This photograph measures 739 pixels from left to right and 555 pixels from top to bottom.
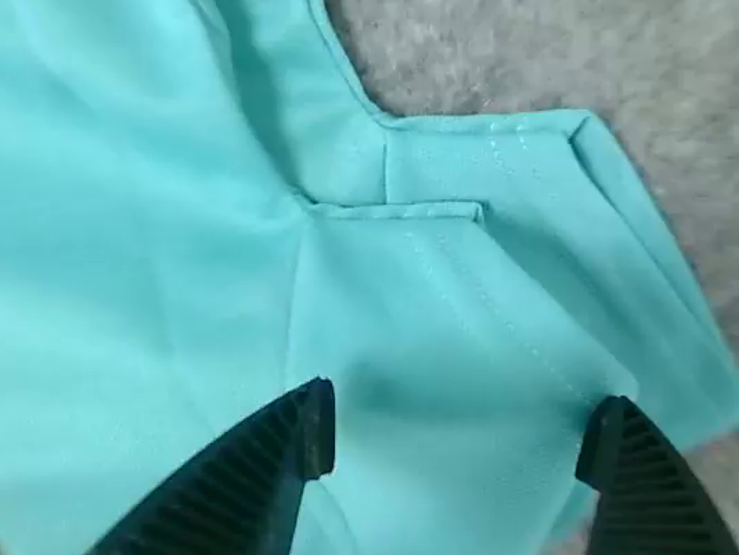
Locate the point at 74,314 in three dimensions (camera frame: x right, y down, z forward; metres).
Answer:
(-0.082, 0.011, 0.177)

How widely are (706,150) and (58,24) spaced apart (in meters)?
0.160

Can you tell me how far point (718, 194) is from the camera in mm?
162

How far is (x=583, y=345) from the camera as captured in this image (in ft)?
0.504

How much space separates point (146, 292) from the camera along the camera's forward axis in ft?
0.567

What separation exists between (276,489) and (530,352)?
81 millimetres

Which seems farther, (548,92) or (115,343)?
(115,343)

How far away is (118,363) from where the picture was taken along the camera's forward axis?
180 mm

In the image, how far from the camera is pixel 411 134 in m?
0.158

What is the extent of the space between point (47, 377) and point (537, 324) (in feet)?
0.468

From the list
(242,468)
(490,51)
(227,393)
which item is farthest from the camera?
(227,393)

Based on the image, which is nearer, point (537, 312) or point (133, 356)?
point (537, 312)

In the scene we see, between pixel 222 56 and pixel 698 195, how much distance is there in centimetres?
12.5

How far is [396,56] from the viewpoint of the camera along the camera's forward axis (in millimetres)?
151

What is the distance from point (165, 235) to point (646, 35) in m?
0.128

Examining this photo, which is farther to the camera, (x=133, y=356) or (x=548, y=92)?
(x=133, y=356)

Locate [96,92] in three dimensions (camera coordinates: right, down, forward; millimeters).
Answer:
(-65, -44, 154)

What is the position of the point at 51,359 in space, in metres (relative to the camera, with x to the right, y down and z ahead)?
(-0.092, 0.024, 0.184)

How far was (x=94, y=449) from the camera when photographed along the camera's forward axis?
0.198 meters

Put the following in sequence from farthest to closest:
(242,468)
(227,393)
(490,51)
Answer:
(227,393) > (490,51) > (242,468)

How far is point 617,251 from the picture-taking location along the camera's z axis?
0.166m

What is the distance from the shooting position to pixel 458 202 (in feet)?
0.524

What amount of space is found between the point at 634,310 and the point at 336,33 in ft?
0.353
